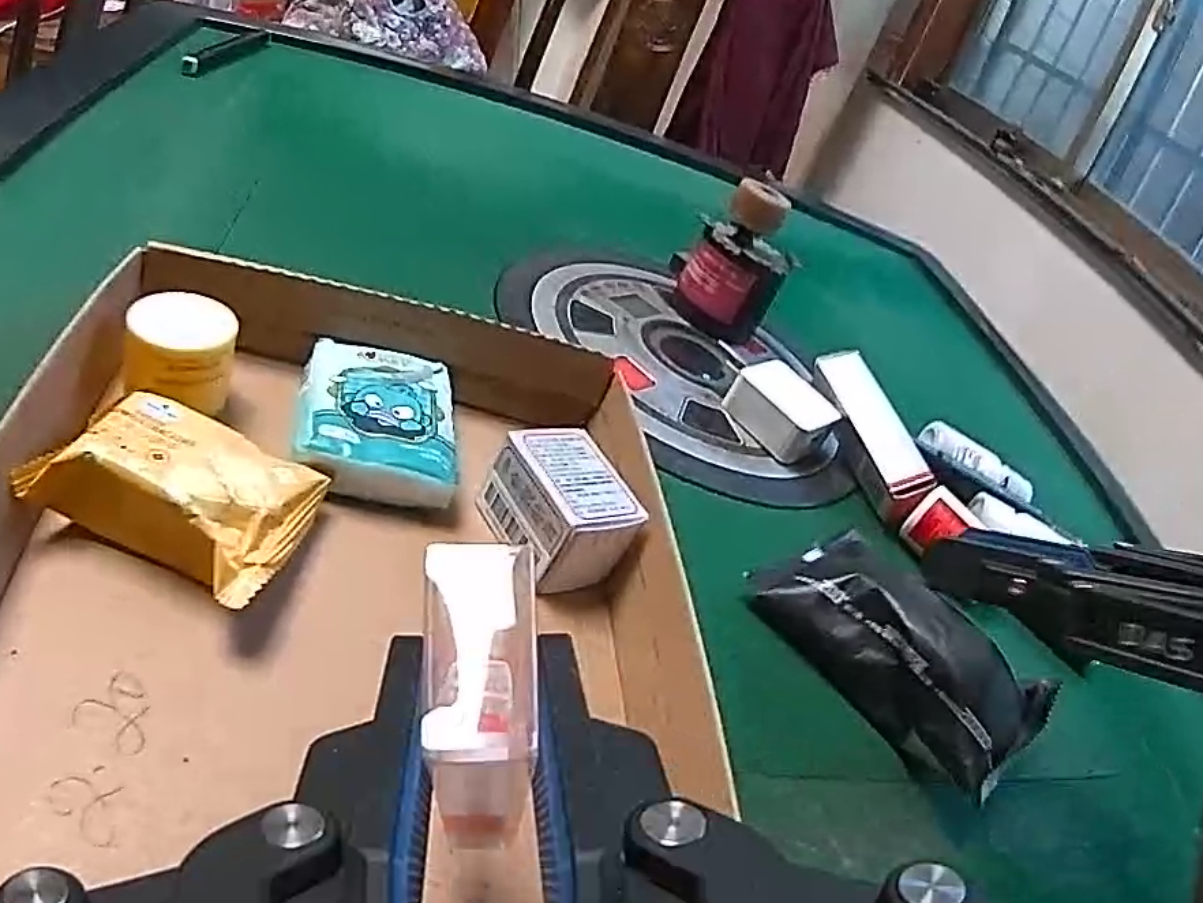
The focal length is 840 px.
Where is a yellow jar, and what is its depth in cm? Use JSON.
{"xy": [182, 347], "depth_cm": 26.4}
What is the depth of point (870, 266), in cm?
75.8
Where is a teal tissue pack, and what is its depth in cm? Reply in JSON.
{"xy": [379, 419], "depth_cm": 29.0}
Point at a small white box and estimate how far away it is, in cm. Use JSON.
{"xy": [568, 501], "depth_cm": 26.9}
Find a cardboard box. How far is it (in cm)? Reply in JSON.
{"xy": [158, 699], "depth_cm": 20.3}
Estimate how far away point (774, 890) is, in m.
0.066
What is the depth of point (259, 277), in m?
0.314
